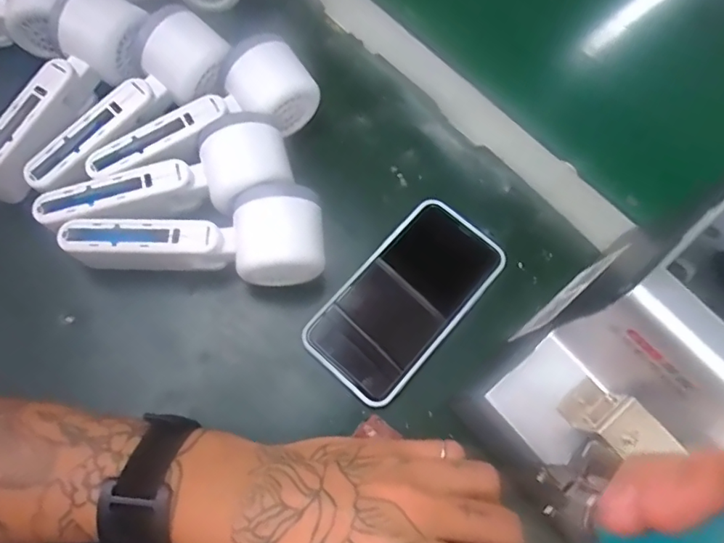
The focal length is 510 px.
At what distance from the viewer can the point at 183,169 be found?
32.8cm

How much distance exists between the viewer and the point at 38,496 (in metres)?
0.24

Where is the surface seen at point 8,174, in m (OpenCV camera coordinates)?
(-0.234, -0.064, 0.324)

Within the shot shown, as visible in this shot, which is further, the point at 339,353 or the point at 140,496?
the point at 339,353

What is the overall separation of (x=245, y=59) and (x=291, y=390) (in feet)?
0.74

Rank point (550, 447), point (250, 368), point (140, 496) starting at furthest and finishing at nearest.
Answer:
point (250, 368) → point (550, 447) → point (140, 496)

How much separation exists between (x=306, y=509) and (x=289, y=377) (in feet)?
0.36

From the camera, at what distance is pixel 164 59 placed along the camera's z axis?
13.59 inches

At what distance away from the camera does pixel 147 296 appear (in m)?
0.34

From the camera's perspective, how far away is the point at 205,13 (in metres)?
0.40

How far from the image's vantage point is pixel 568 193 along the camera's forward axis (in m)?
0.39

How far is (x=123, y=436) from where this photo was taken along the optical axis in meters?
0.26

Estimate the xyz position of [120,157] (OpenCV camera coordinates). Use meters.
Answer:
(-0.162, -0.076, 0.334)

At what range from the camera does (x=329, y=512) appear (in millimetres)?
230

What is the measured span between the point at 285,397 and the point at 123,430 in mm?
106

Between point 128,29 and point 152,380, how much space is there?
239 millimetres

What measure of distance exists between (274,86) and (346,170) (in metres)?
0.08

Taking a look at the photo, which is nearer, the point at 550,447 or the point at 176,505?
the point at 176,505

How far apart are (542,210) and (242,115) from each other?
0.742ft

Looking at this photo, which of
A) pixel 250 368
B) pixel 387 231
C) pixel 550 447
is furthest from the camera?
pixel 387 231

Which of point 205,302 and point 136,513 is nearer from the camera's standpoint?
point 136,513

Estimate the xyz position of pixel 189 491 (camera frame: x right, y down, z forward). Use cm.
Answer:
(-8.2, 10.5, 23.9)

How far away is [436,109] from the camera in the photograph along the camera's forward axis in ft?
1.34
